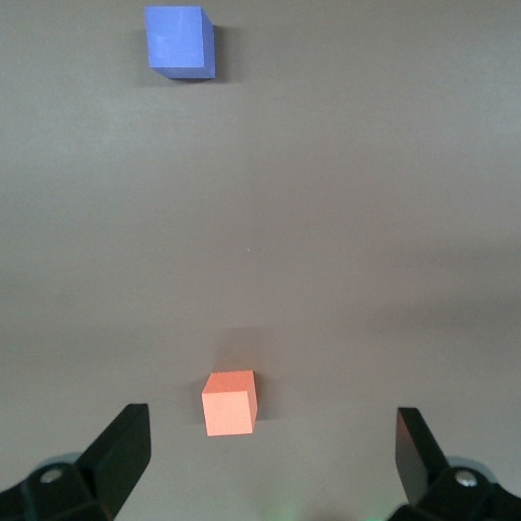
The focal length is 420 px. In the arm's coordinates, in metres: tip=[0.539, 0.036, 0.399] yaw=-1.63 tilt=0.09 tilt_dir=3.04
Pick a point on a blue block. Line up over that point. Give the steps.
Blue block: pixel (179, 32)
Spot straight below the gripper: (294, 245)
Gap right in the image ≈ -0.116 m
Gap up in the image ≈ 0.244 m
Image right, in the arm's axes = (cos(yaw), sin(yaw)) = (cos(-1.63), sin(-1.63)) = (-0.059, -0.998)
Image up, in the arm's axes = (-sin(yaw), cos(yaw)) = (0.998, -0.059)
Move = gap right · image right + gap up · image up = -0.116 · (-0.059, -0.998) + 0.244 · (0.998, -0.059) = (0.250, 0.101) m
New position = tip + move = (0.539, 0.036) + (0.250, 0.101) = (0.789, 0.137) m
Distance to move = √(0.250² + 0.101²) = 0.270 m
Lined up before the move (within 0.02 m)? 0.270 ≥ 0.02, so no
